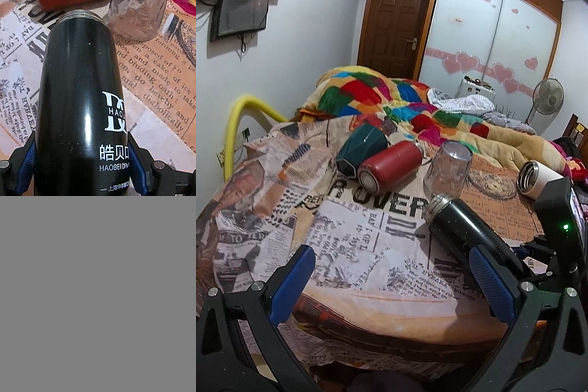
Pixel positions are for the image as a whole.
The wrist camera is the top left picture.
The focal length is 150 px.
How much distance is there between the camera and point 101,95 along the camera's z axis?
0.282 feet

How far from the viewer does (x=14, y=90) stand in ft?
0.504

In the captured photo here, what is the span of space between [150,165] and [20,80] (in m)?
0.156

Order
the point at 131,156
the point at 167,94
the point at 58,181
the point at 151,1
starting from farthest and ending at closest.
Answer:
the point at 167,94, the point at 151,1, the point at 131,156, the point at 58,181

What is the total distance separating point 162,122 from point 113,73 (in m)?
0.084

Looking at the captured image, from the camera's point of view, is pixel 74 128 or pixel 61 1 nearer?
pixel 74 128

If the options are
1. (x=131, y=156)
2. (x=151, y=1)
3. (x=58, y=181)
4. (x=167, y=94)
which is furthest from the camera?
(x=167, y=94)

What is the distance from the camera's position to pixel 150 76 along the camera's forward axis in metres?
0.162

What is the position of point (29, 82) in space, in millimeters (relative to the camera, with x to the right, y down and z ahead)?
(-76, -17, 157)

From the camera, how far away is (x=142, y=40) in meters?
0.179

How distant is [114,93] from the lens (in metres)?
0.093

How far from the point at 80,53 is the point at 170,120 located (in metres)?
0.115

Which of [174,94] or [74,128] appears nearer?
[74,128]

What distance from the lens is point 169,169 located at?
2.74 inches

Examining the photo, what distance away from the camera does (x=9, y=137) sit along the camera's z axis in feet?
0.447

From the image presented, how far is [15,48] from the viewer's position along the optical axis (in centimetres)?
17.5

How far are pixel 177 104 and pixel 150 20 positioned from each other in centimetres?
9.8

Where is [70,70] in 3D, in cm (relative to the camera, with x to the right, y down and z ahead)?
(-1.6, -1.6, 8.8)

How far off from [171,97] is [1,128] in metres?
0.188

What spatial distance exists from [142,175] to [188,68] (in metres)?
0.155

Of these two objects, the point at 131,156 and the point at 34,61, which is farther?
the point at 34,61

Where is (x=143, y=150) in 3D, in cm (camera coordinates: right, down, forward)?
(3.0, 3.3, 9.1)

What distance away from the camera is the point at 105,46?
105 millimetres
